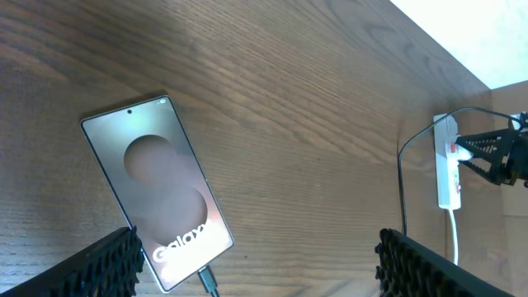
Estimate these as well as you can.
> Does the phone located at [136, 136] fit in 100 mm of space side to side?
yes
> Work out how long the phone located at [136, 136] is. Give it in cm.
It comes to about 16.0 cm.
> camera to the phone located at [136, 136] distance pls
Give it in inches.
That's 9.2 in.
